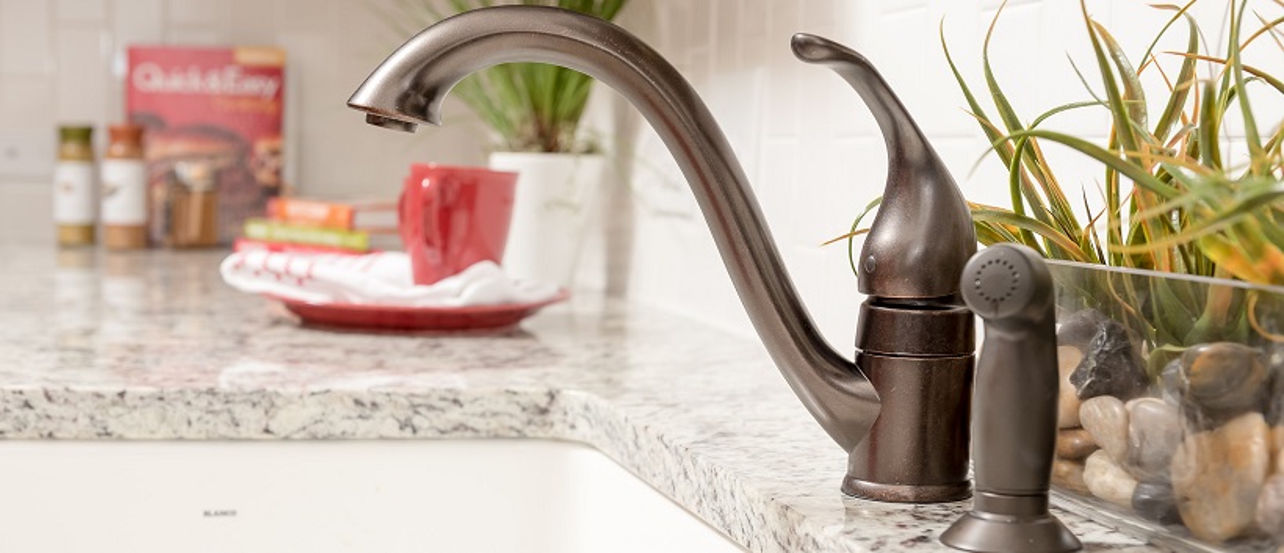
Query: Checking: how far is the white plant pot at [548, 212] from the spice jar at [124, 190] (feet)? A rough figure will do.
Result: 2 feet
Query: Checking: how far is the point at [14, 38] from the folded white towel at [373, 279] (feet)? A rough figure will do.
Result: 3 feet
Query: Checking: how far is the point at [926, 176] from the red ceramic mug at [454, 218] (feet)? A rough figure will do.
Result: 2 feet
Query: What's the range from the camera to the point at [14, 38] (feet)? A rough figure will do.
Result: 7 feet
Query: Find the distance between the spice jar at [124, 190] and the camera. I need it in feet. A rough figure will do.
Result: 7 feet
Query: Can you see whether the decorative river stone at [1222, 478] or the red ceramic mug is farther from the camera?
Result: The red ceramic mug
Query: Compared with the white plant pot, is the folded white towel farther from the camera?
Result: No
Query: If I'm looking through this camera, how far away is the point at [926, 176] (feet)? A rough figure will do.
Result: 4 feet
